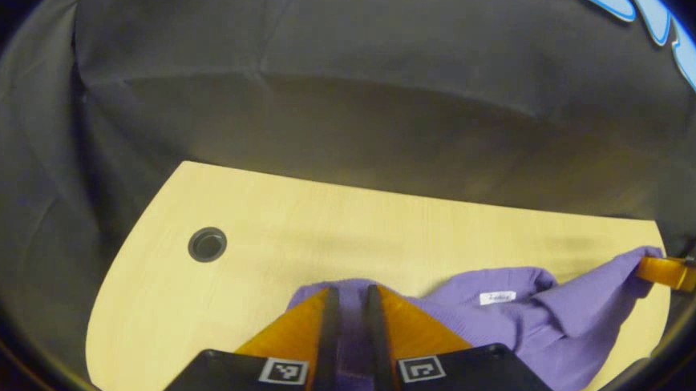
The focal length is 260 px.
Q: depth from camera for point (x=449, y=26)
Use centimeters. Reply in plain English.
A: Point (x=449, y=26) is at a depth of 17.5 centimeters.
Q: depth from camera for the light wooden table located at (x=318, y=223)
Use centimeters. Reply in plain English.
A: The light wooden table located at (x=318, y=223) is at a depth of 34.1 centimeters.
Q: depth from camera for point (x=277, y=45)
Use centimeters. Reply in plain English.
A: Point (x=277, y=45) is at a depth of 23.1 centimeters.
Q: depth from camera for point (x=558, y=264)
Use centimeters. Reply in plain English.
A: Point (x=558, y=264) is at a depth of 28.4 centimeters.
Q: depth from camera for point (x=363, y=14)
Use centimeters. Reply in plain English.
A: Point (x=363, y=14) is at a depth of 18.6 centimeters.
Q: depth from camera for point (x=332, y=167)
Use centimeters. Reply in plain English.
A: Point (x=332, y=167) is at a depth of 37.7 centimeters.
